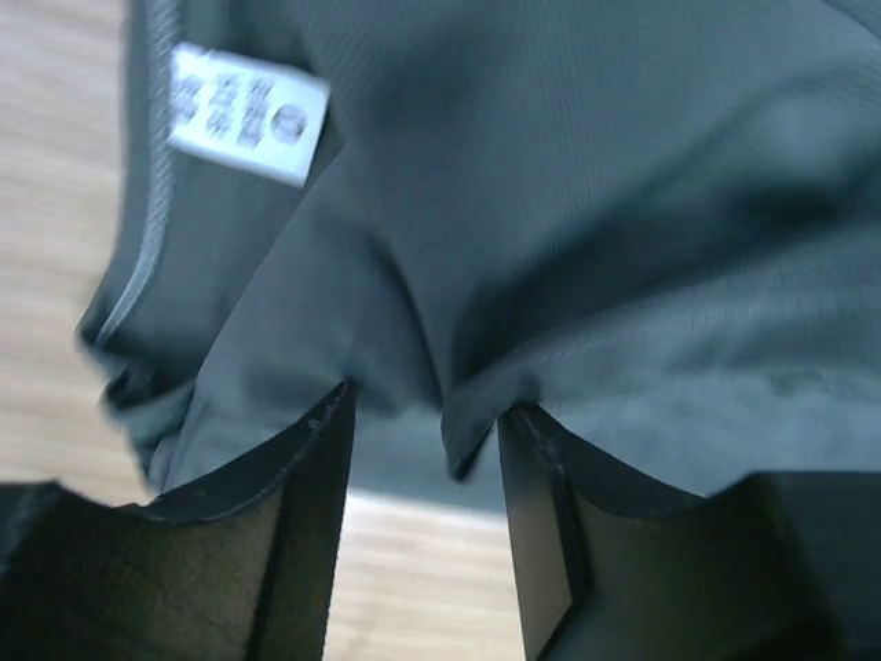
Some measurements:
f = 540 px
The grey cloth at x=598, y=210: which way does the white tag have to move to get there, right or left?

right

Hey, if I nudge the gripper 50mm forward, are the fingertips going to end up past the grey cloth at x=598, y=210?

yes

